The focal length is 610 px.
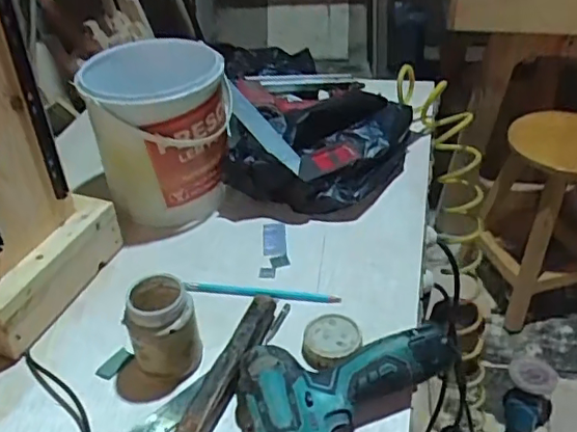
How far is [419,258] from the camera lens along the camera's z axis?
0.762 m

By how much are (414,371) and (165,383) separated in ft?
0.798

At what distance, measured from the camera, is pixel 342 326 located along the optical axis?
634 millimetres

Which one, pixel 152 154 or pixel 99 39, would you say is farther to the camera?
pixel 99 39

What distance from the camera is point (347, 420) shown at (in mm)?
530

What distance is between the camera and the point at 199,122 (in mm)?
742

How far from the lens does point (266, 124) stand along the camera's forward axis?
84.2cm

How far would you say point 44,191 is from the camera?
0.667m

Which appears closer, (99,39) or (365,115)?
(365,115)

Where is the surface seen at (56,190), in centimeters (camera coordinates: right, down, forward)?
(-26.0, -2.9, 67.9)

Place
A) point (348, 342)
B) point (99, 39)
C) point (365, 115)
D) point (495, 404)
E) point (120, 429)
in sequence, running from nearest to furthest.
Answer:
point (120, 429) → point (348, 342) → point (365, 115) → point (99, 39) → point (495, 404)

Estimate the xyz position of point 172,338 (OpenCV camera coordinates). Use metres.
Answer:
(-0.109, 0.115, 0.571)

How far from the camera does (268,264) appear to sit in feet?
2.437

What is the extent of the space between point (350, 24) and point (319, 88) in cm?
137.6

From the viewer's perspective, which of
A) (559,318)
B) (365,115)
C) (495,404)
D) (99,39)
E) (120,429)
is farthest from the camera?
(559,318)

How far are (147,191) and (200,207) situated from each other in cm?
7.2

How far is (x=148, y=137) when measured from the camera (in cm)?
72.1

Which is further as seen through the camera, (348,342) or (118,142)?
(118,142)

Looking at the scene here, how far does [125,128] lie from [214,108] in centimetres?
11.3

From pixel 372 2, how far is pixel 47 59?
111.3 cm

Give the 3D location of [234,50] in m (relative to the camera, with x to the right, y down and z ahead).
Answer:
(-0.103, -0.312, 1.142)

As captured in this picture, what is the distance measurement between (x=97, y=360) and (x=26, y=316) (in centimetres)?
8.9

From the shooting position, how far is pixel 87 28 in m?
1.357
